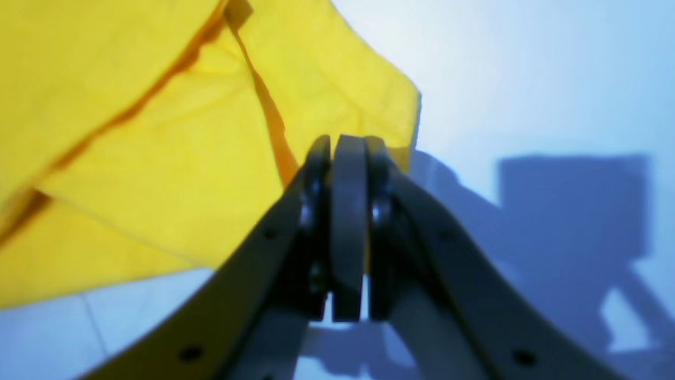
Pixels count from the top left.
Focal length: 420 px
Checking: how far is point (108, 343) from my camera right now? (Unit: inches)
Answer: Around 7.9 in
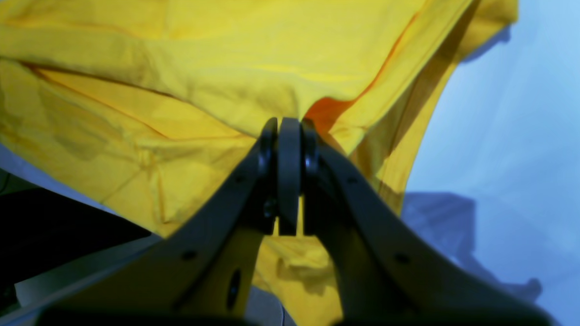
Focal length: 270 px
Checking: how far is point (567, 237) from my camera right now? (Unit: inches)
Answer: Around 6.2 in
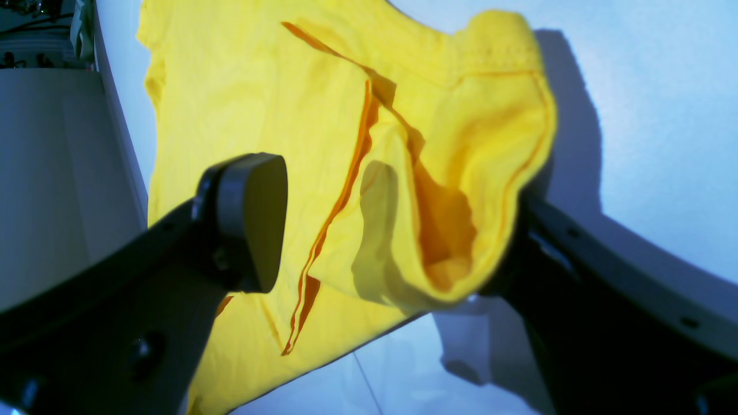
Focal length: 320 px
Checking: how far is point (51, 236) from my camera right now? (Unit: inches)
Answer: Around 25.0 in
